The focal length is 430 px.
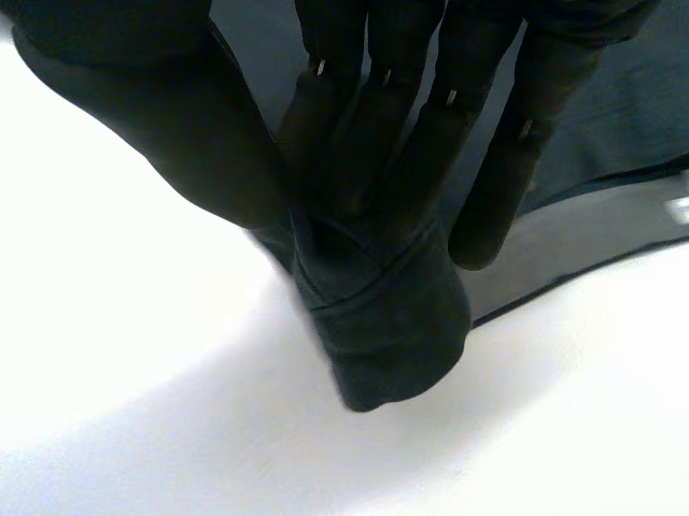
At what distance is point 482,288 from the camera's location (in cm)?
23.7

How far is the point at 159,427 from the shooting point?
8.33 inches

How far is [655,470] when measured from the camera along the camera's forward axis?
0.212 m

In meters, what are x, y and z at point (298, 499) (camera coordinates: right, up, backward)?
(-0.020, -0.120, -0.205)

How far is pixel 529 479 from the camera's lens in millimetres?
208

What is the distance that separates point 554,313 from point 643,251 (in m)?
0.068

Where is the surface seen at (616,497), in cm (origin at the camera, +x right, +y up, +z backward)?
(13.7, -12.1, -20.9)

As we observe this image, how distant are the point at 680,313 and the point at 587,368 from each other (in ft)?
0.211

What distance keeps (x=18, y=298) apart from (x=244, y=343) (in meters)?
0.123

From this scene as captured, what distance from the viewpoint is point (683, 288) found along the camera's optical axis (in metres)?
0.238

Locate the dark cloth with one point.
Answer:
(392, 324)

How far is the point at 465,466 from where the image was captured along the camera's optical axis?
20.9 centimetres

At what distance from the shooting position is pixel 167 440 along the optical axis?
0.210 m

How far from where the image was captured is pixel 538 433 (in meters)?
0.214

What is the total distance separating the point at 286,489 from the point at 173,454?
0.059 meters
